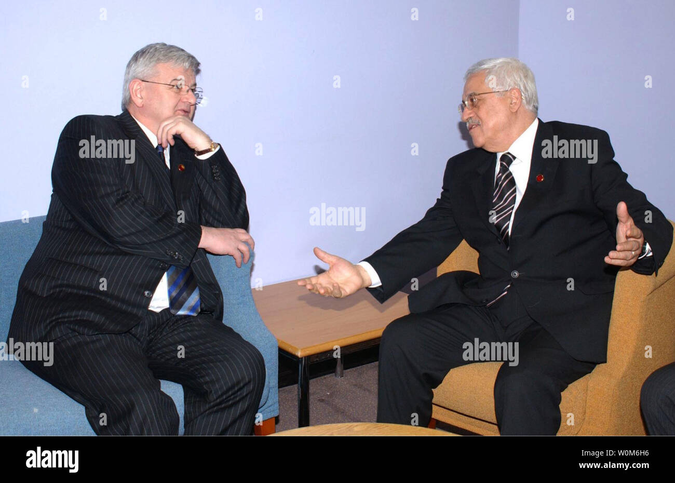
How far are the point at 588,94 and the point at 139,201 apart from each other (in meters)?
2.60

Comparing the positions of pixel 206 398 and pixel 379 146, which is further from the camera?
pixel 379 146

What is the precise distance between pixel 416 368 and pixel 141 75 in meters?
1.45

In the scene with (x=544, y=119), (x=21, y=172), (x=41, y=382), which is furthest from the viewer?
(x=544, y=119)

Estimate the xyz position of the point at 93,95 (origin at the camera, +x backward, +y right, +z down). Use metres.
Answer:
(-2.91, -0.96, -0.58)

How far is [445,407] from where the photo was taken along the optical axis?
273cm

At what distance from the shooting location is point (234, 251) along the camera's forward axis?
107 inches

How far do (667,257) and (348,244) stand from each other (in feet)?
5.58

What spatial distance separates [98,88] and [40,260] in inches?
31.5

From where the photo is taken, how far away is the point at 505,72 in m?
2.76

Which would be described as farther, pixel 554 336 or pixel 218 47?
pixel 218 47

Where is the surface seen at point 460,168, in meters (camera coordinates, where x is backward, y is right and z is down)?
(-2.92, 0.49, -0.29)

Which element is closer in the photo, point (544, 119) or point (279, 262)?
point (279, 262)

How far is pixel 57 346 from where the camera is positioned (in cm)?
234

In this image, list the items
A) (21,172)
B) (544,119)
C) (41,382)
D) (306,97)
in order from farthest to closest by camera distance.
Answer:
(544,119), (306,97), (21,172), (41,382)

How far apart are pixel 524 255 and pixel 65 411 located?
161 cm

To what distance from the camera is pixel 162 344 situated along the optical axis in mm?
2537

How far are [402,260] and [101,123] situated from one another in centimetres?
118

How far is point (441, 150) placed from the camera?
4.08m

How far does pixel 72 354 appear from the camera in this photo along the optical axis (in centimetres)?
231

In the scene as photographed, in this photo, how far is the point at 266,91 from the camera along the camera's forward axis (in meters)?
3.34

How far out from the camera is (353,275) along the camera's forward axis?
254cm

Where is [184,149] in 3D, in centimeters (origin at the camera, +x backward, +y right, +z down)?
(-281, -58, -35)
